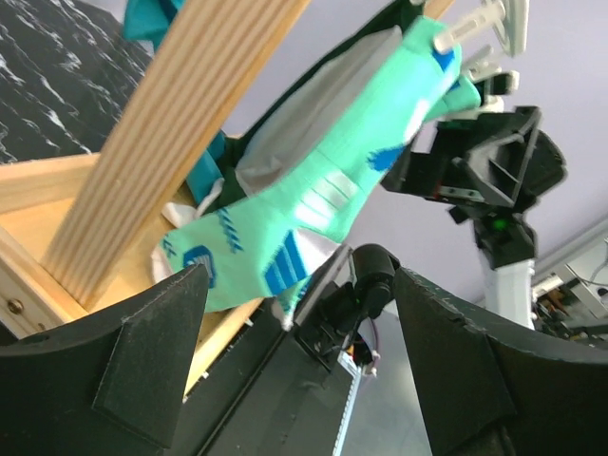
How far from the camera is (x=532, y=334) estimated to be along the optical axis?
0.273 ft

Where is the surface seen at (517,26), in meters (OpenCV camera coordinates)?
(0.179, -0.173, 0.309)

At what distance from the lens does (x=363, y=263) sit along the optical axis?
0.52 meters

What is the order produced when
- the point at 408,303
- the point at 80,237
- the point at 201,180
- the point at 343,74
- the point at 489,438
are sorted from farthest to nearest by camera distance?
1. the point at 201,180
2. the point at 343,74
3. the point at 80,237
4. the point at 408,303
5. the point at 489,438

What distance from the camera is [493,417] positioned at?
73 millimetres

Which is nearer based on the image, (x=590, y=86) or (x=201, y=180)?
(x=201, y=180)

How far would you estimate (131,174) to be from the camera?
219 millimetres

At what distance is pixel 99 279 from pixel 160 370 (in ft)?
0.59

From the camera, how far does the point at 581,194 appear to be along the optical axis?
75.0cm

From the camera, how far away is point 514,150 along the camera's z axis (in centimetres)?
34.2

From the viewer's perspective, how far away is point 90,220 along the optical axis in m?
0.24

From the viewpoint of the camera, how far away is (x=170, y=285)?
0.382 feet

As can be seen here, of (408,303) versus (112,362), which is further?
(408,303)

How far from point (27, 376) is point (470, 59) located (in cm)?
45.7

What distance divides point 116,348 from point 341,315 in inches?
19.09

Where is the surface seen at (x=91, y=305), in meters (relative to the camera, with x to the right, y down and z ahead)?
(-0.155, 0.054, 0.266)

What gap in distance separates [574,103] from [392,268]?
20.95 inches

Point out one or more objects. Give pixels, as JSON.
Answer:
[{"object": "sock", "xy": [313, 199]}]
